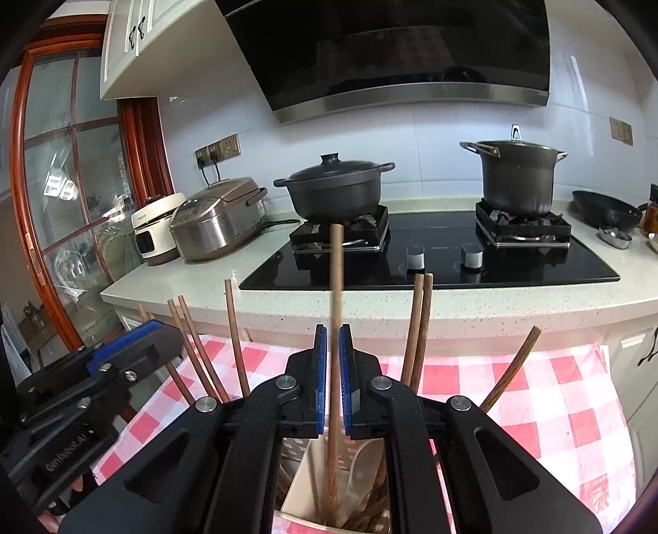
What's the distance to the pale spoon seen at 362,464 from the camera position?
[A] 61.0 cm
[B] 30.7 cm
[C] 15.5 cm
C

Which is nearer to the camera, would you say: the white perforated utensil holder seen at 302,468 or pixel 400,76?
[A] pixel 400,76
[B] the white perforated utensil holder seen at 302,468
B

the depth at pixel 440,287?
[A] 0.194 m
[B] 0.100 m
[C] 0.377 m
C

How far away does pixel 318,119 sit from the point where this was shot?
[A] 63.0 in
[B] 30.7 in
B

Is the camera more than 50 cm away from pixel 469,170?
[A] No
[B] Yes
B

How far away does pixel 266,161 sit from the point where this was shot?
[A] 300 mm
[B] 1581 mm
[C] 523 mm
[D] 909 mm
D

